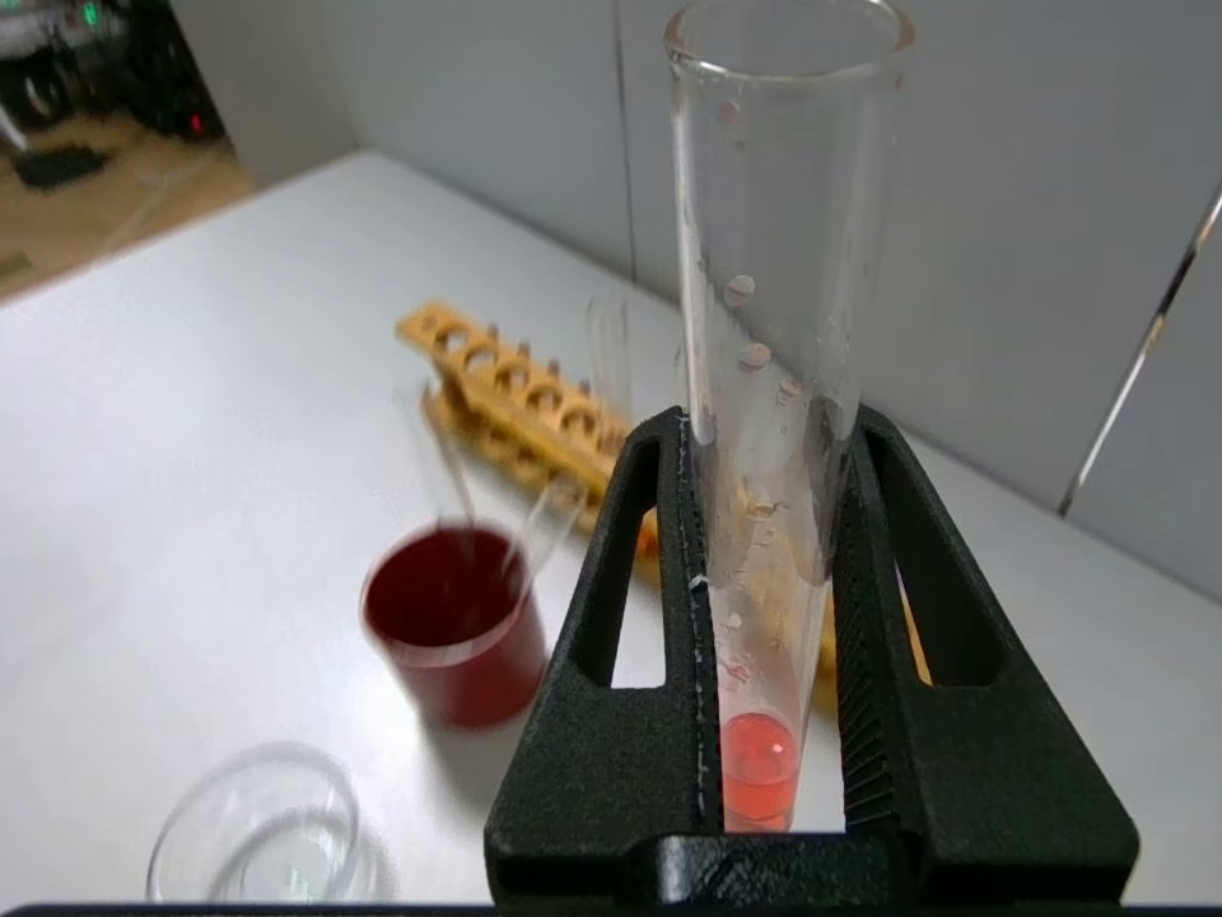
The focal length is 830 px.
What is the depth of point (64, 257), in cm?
209.6
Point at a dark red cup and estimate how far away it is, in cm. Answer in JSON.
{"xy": [451, 615], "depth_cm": 45.3}
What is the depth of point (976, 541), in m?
0.531
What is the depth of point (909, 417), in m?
0.589
